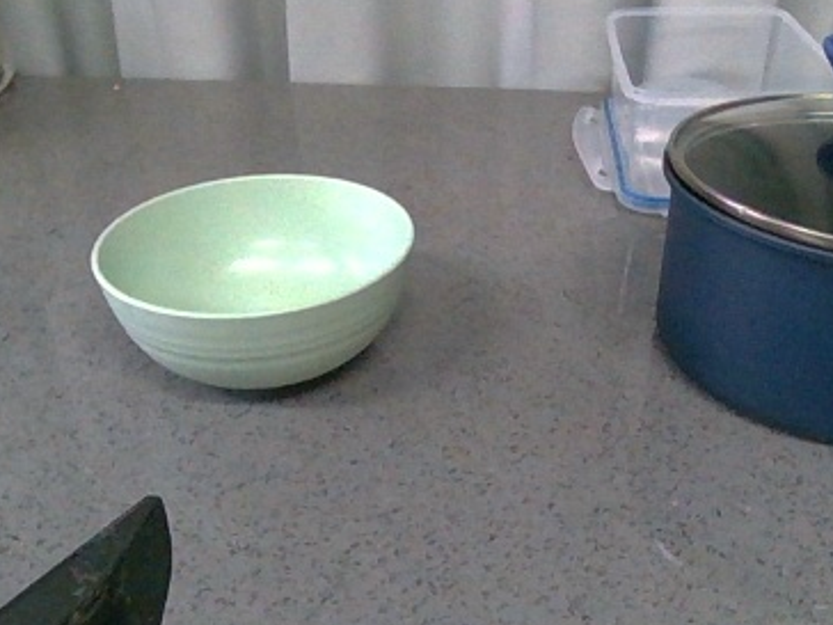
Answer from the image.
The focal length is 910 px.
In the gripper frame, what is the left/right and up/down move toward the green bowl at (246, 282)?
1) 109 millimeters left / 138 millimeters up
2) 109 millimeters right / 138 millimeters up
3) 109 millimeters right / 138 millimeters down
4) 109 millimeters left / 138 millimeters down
4)
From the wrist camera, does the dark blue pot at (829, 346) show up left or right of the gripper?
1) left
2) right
2)
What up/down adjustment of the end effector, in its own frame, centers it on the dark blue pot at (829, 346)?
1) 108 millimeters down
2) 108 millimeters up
1)
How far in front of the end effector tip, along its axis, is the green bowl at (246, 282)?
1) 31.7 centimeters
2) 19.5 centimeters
1)
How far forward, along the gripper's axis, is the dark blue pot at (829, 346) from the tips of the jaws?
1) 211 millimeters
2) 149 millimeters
1)
